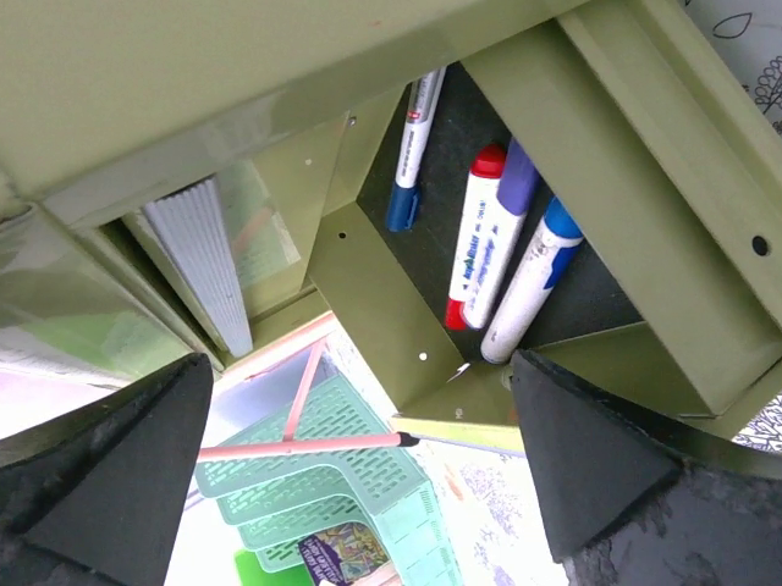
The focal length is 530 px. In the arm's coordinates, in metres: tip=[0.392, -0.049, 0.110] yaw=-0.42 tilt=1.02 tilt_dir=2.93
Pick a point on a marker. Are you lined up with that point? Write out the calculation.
Marker: at (557, 237)
Going straight down, the gripper lands at: (556, 248)
Error right in the image: about -0.001 m
Error up in the image: about 0.004 m
Image right, in the arm's axes = (cos(yaw), sin(yaw)) = (cos(-0.42), sin(-0.42)) = (0.913, -0.408)
Image up, in the arm's axes = (-sin(yaw), cos(yaw)) = (0.408, 0.913)
Move = error right * image right + error up * image up = -0.001 * (0.913, -0.408) + 0.004 * (0.408, 0.913) = (0.001, 0.004) m
Goal = tip + move = (0.392, -0.049) + (0.001, 0.004) = (0.393, -0.045) m
Length of the move = sqrt(0.001^2 + 0.004^2) = 0.004 m
Lined up (within 0.02 m)? 0.004 < 0.02, so yes
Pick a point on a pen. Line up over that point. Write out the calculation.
Pen: at (485, 170)
Going straight down, the gripper lands at: (556, 248)
Error right in the image: about -0.037 m
Error up in the image: about 0.000 m
Image right, in the arm's axes = (cos(yaw), sin(yaw)) = (cos(-0.42), sin(-0.42)) = (0.913, -0.408)
Image up, in the arm's axes = (-sin(yaw), cos(yaw)) = (0.408, 0.913)
Move = error right * image right + error up * image up = -0.037 * (0.913, -0.408) + 0.000 * (0.408, 0.913) = (-0.034, 0.015) m
Goal = tip + move = (0.392, -0.049) + (-0.034, 0.015) = (0.358, -0.034) m
Length of the move = sqrt((-0.034)^2 + 0.015^2) = 0.037 m
Lined up before the move (within 0.02 m)? 0.037 >= 0.02, so no
